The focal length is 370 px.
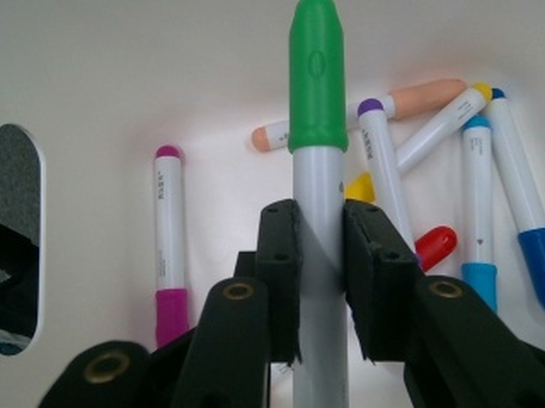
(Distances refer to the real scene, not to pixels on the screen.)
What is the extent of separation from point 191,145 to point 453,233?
0.163 metres

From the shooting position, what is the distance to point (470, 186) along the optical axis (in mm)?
201

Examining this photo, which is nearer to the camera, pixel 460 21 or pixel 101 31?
pixel 101 31

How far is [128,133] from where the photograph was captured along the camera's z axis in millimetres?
214

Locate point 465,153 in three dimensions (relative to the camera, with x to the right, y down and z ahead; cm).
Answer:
(11.0, -2.8, 20.5)

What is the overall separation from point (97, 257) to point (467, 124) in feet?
0.693

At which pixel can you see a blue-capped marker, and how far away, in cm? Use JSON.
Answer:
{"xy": [528, 211], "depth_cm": 19.6}

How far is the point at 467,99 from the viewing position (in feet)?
0.696

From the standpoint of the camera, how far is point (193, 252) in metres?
0.222

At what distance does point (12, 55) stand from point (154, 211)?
106mm

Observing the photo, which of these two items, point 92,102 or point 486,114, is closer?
point 92,102

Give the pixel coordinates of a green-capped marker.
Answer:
(317, 128)

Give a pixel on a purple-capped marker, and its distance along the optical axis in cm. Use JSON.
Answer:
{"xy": [167, 247], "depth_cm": 21.5}

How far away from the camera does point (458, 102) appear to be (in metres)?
0.213

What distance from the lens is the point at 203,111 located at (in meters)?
0.224

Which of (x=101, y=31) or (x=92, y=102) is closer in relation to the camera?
(x=101, y=31)

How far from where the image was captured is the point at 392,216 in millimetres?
197

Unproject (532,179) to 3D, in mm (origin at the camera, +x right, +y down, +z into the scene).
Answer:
(146, -14, 201)

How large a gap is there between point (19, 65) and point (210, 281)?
0.445 feet

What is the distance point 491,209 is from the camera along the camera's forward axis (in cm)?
20.1
